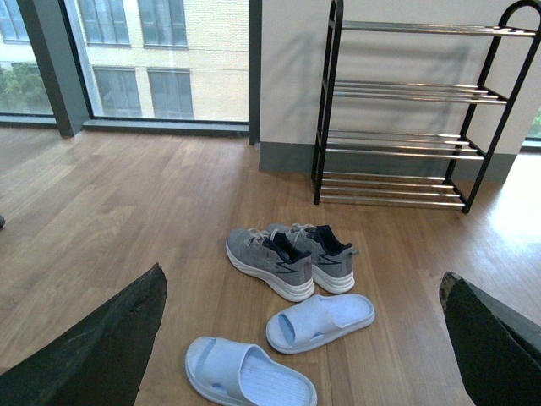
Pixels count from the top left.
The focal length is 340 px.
The surface at (99, 83) has a depth from the camera of 72.0 inches.
The surface at (455, 42) has a depth from the camera of 40.9 inches.
The surface at (273, 118) has a depth from the camera of 47.0 inches.
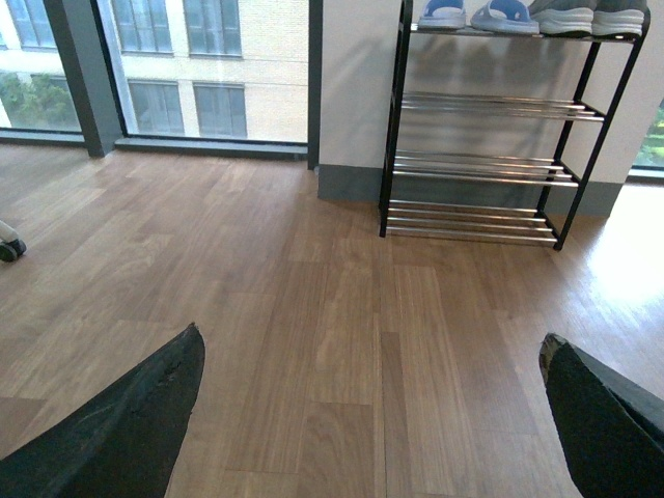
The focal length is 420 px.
The surface at (632, 265) has a depth from the camera of 41.0 inches.
The surface at (99, 276) has a depth from the camera of 39.4 inches.
The surface at (17, 358) has a depth from the camera of 29.8 inches.
